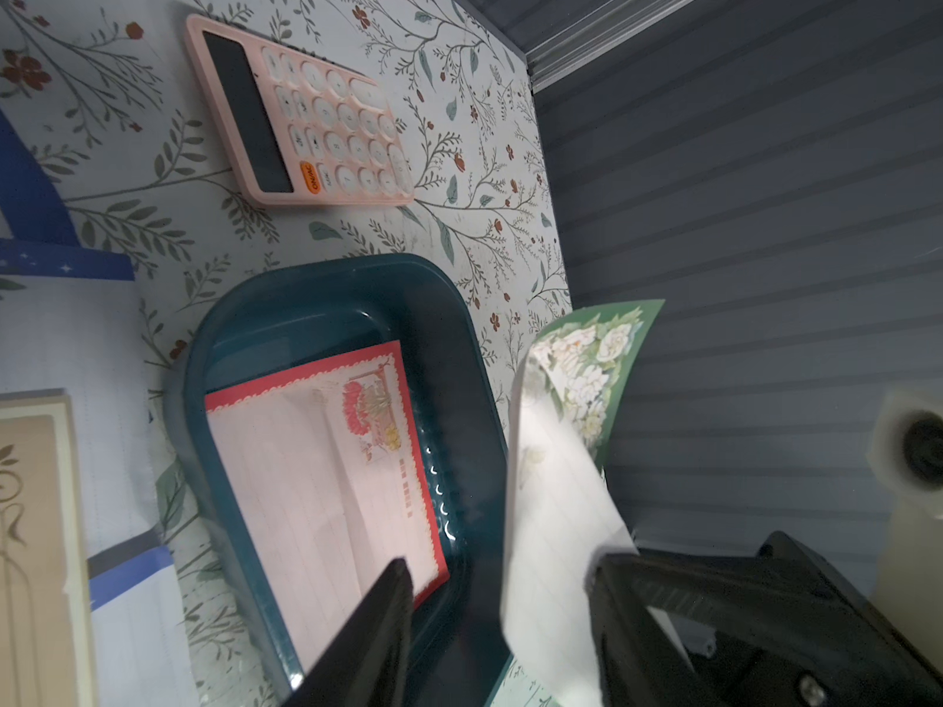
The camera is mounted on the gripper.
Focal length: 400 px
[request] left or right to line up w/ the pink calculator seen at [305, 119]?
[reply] left
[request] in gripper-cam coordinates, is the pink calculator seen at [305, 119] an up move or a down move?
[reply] up
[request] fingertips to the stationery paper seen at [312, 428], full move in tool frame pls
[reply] left 105 mm / down 49 mm / forward 120 mm
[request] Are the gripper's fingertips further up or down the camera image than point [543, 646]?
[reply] up
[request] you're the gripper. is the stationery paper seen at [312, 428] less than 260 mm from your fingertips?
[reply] yes
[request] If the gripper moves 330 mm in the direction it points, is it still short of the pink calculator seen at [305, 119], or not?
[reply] no
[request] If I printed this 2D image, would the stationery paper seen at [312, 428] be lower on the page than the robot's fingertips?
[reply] no
